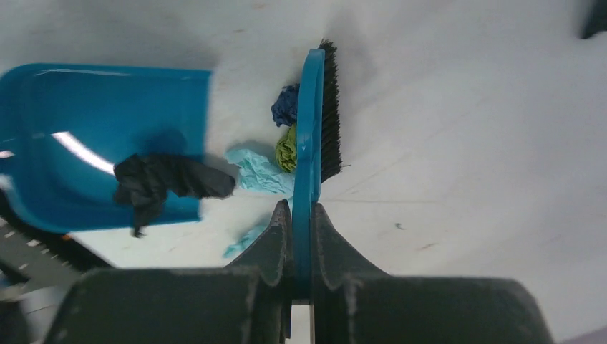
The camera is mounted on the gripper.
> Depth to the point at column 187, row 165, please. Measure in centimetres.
About 23.3 cm.
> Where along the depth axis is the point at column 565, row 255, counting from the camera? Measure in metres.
About 0.347 m.
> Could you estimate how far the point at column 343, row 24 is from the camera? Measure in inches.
About 7.8 in.
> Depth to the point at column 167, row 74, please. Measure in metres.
About 0.202 m.
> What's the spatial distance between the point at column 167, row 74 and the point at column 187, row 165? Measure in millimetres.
About 66 mm.
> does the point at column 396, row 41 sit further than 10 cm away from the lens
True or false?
True.
